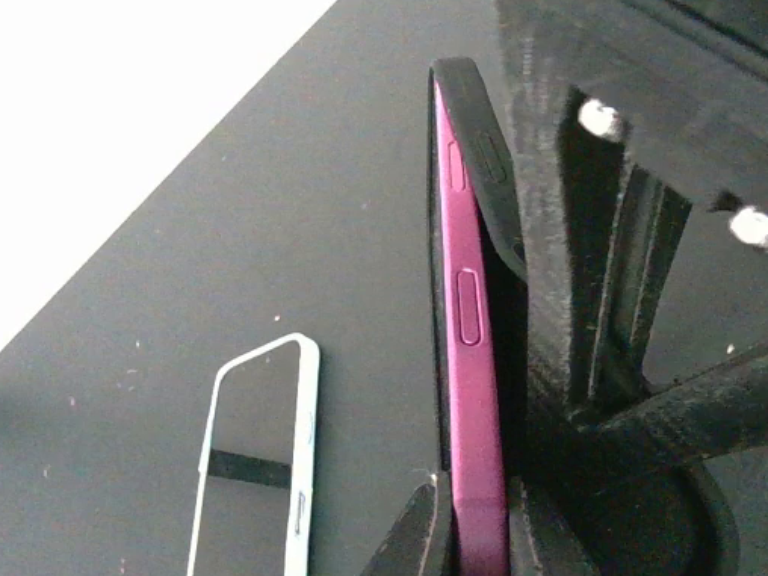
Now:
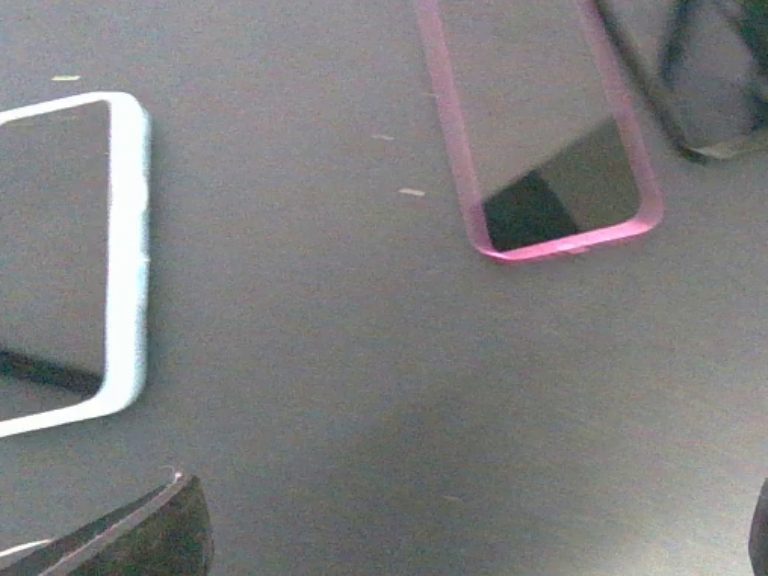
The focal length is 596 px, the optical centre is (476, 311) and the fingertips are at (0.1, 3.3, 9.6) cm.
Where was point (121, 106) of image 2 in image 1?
[304, 344]
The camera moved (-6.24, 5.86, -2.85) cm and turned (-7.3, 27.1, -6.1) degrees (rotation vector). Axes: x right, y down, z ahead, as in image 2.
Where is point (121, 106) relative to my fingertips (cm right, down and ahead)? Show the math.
In image 1: (304, 344)
Lens distortion: small
Without the rotation = (304, 344) rotated by (7.3, -27.1, 6.1) degrees = (-84, 222)
Disparity in x = -84 - 121 = -205 px
Pixels from centre = -84 - 476 = -560 px
Depth = (focal length * move right - pixels from centre * move ahead) / disparity = (596 * (-6.24) - (-560) * (-2.85)) / (-205) = (-3719.04 - 1596) / (-205) = -5315.04 / (-205) = 25.9 cm
Right of the camera ≈ -15.6 cm
Down from the camera ≈ -9.1 cm
From the fingertips = (right, down, depth) - fingertips = (-15.6, -9.1, 25.9) - (0.1, 3.3, 9.6) = (-15.7, -12.4, 16.3) cm
Between the fingers? no
